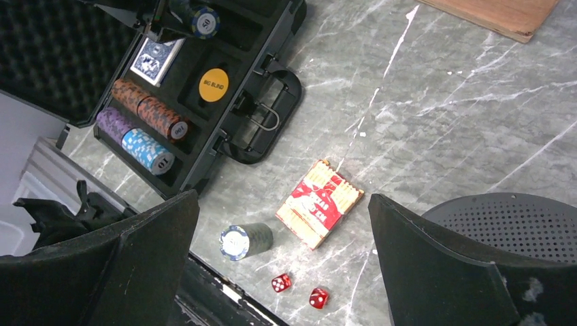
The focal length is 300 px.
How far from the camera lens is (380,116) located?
36.5 centimetres

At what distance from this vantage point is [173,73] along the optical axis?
42.0 centimetres

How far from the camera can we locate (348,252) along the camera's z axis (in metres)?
0.356

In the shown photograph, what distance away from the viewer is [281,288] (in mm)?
362

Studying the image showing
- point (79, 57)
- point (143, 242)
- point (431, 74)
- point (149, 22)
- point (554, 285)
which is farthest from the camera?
point (79, 57)

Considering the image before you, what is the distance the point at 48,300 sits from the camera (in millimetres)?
60

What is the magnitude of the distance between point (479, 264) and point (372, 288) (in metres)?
0.312

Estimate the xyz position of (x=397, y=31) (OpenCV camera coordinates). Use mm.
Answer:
(131, -165, 371)

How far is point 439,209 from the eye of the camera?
26.9cm

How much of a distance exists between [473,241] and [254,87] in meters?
0.346

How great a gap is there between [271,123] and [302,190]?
3.92 inches

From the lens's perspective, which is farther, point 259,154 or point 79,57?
point 79,57

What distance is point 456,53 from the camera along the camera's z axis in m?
0.344

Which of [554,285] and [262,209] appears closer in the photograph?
[554,285]

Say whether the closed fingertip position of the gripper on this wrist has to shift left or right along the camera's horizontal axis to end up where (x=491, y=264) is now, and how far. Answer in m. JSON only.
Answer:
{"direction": "right", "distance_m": 0.046}

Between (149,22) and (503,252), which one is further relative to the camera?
(149,22)

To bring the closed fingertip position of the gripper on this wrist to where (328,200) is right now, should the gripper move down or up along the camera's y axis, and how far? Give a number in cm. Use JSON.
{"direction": "down", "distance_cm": 2.8}

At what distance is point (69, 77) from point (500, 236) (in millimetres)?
598

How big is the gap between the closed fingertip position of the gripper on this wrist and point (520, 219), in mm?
222

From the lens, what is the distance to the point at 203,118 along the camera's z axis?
39.3 cm

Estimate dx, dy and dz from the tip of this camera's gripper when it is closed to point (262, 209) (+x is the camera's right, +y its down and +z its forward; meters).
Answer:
(-0.036, 0.047, 0.253)

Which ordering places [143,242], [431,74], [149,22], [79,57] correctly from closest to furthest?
[143,242], [149,22], [431,74], [79,57]

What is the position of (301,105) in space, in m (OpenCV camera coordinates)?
(0.011, -0.076, 0.403)

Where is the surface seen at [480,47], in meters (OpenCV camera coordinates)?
(0.215, -0.132, 0.336)

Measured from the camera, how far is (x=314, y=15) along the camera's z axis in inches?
16.33

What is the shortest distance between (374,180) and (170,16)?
32.0 cm

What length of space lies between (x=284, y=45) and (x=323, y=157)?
6.46 inches
